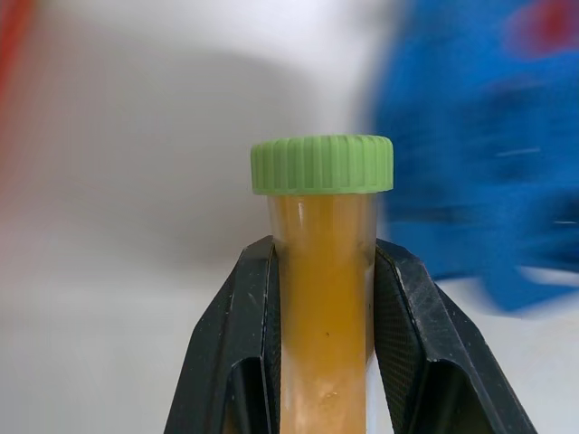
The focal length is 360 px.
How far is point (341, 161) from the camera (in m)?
0.073
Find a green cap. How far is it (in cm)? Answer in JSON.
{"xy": [318, 165], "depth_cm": 7.3}
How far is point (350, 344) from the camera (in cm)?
8.3
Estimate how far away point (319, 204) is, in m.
0.078
